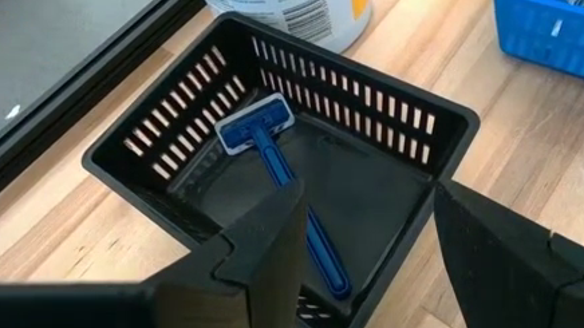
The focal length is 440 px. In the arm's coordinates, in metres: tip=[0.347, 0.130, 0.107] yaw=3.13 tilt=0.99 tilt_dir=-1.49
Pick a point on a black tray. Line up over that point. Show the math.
Black tray: at (379, 137)
Where the gripper would land: (386, 278)
Error right in the image ≈ 0.001 m
Error up in the image ≈ 0.085 m
Image right, in the arm's axes = (cos(yaw), sin(yaw)) = (cos(3.13), sin(3.13)) = (-1.000, 0.012)
Image up, in the arm's axes = (-sin(yaw), cos(yaw)) = (-0.012, -1.000)
Move = error right · image right + error up · image up = 0.001 · (-1.000, 0.012) + 0.085 · (-0.012, -1.000) = (-0.002, -0.085) m
Goal = tip + move = (0.347, 0.130) + (-0.002, -0.085) = (0.345, 0.045) m
Length of the move = √((-0.002)² + (-0.085)²) = 0.085 m
Lined up before moving (within 0.02 m)? 0.085 ≥ 0.02, so no
